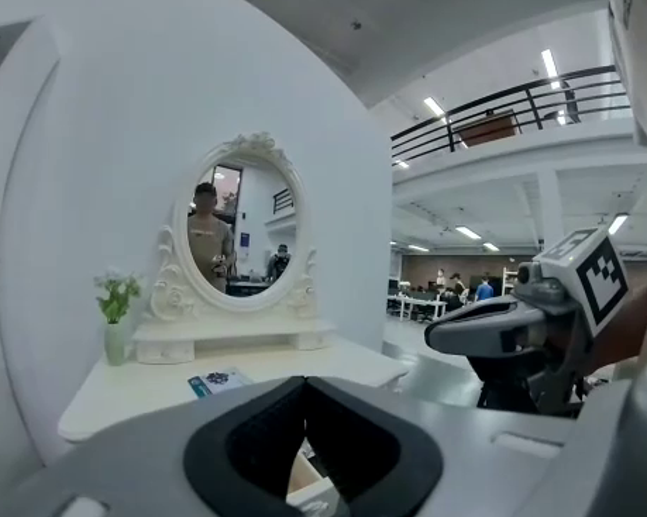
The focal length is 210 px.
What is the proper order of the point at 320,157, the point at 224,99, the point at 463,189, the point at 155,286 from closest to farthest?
the point at 155,286 < the point at 224,99 < the point at 320,157 < the point at 463,189

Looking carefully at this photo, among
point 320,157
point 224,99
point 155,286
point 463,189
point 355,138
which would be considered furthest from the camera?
point 463,189

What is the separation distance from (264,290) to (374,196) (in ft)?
2.889

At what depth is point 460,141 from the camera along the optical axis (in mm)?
2752

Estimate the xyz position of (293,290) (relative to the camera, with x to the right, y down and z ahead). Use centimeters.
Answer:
(-13.0, 14.2, 91.9)

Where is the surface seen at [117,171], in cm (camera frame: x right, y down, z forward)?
(-71.0, -32.5, 53.2)

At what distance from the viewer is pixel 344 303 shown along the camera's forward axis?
3.637 feet

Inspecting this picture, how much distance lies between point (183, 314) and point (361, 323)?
3.024 feet

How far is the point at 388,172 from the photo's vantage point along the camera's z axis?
1.412 metres

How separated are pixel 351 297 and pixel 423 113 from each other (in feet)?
17.571

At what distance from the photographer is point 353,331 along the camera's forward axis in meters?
1.147

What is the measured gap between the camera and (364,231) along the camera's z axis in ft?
4.009

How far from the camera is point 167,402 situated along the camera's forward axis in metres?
0.348

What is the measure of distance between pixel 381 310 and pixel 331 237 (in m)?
0.609

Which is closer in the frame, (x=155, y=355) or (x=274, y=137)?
(x=155, y=355)

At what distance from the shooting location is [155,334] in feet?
1.683

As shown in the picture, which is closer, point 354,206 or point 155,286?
point 155,286

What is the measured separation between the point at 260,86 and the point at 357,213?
815mm

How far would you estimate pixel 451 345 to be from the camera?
16.8 centimetres

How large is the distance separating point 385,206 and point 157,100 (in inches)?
52.35

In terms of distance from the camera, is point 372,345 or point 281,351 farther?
point 372,345

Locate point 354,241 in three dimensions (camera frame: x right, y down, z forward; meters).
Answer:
(0.170, -0.093, 1.165)

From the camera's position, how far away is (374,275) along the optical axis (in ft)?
4.189
